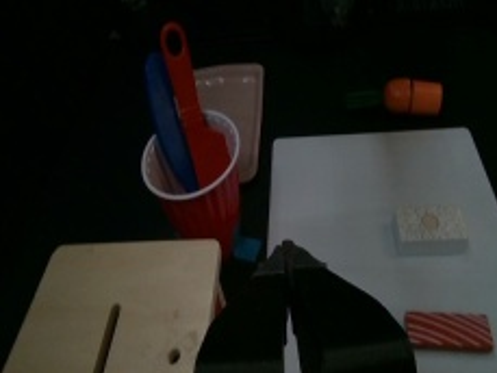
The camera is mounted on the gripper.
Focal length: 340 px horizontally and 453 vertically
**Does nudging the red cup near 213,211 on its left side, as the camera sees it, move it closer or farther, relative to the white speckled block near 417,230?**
Closer

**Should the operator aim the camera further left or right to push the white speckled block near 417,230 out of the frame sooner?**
Left

